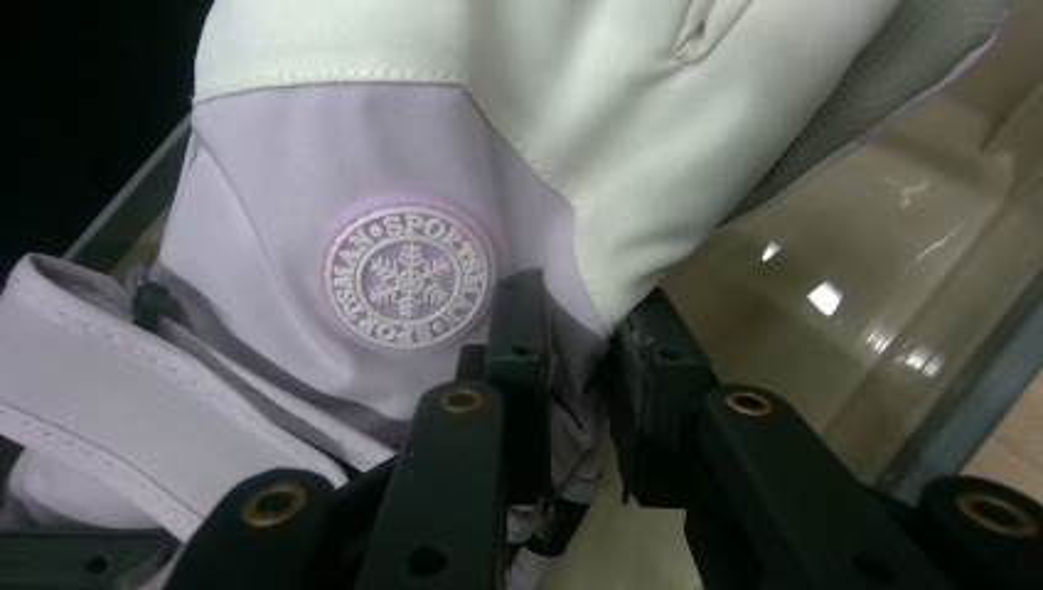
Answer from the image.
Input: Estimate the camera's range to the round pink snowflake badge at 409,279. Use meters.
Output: 0.092 meters.
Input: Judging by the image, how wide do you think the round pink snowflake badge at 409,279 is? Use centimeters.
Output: 2.8 centimeters.
